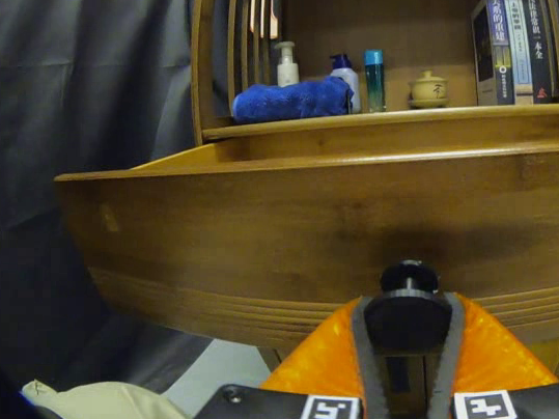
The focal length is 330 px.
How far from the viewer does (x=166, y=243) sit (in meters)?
0.199

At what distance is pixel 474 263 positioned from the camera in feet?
0.441

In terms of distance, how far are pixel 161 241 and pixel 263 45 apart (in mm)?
591

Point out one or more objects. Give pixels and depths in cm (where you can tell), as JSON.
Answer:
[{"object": "drawer", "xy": [415, 224], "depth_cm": 13.8}, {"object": "countertop", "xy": [410, 115]}]

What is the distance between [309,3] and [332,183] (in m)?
0.749

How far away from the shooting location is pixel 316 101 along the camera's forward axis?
461 mm

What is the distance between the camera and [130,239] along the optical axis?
0.214m

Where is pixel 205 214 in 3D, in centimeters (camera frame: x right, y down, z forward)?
(-4.0, 0.4, 17.8)

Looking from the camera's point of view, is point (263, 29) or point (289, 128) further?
point (263, 29)

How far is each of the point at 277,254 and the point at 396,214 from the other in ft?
0.214

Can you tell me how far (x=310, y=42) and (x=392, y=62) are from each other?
20.7 centimetres

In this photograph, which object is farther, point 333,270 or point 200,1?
point 200,1

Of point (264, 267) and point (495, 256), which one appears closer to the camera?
point (495, 256)

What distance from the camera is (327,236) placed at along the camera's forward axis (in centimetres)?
15.6

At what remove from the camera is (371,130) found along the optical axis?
0.402 meters

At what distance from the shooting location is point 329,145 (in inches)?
17.28

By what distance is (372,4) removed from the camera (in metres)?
0.609

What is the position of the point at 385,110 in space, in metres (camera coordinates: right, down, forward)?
(0.228, -0.253, 0.684)
